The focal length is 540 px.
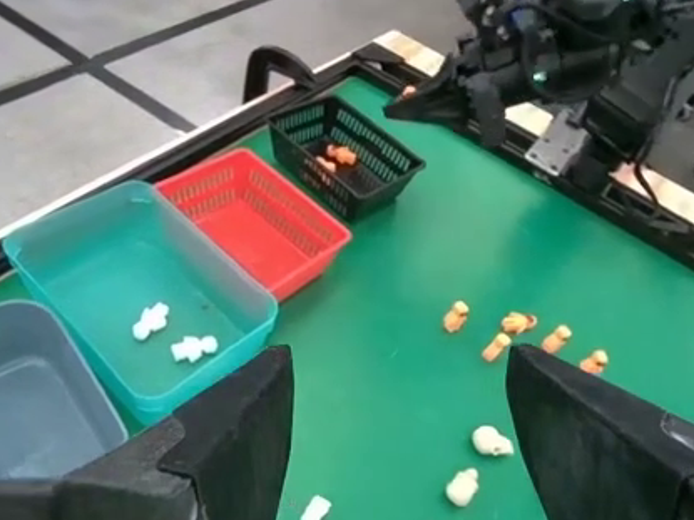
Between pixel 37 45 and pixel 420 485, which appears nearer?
pixel 420 485

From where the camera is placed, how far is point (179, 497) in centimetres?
5.5

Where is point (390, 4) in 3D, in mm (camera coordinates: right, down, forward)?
(258, -1506, 3234)

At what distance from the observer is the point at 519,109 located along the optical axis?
0.841 m

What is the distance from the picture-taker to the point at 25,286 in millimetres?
406

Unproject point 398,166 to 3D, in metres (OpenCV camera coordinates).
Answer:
(0.060, -0.108, 0.630)

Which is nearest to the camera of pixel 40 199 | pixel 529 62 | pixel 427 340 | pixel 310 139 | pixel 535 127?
pixel 529 62

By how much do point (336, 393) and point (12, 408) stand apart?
0.793ft

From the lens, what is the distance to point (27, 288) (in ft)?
1.332

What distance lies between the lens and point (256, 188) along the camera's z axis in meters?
0.550

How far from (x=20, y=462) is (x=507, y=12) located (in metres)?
0.493

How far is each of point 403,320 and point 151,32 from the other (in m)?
2.343

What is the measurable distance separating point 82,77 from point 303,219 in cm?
193.9

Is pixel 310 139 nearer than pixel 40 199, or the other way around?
pixel 310 139

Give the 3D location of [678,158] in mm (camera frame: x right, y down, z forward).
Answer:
(1627, -500, 2647)

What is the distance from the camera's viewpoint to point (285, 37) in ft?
8.710

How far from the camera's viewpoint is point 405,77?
0.816m

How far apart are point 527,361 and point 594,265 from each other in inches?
23.91

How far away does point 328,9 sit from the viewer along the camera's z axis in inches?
117.56

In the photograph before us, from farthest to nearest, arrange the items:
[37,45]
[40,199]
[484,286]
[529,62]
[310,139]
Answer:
[37,45] → [40,199] → [310,139] → [484,286] → [529,62]

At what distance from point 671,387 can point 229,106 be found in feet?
6.442

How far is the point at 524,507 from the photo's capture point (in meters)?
0.425
